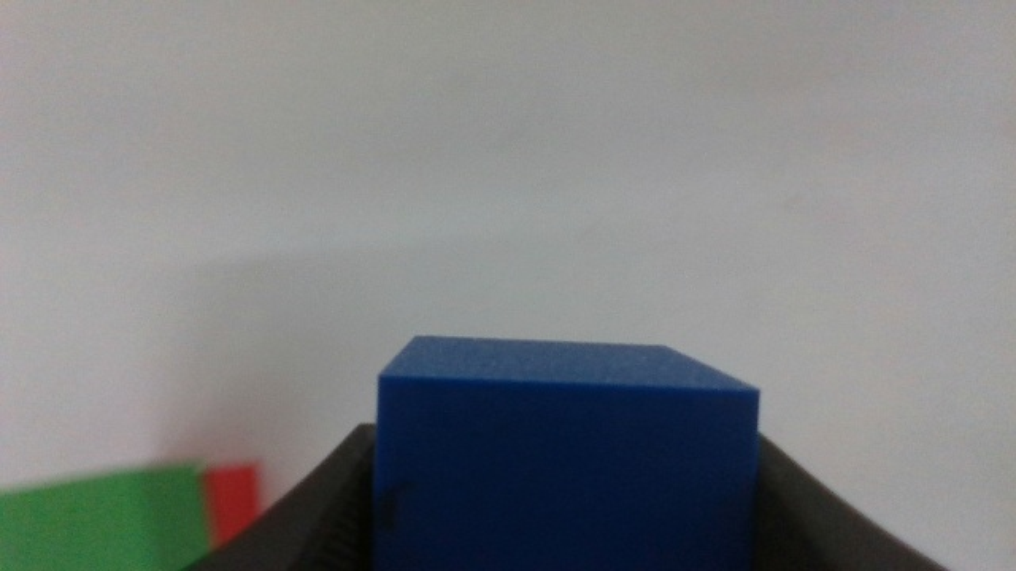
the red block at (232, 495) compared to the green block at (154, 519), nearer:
the green block
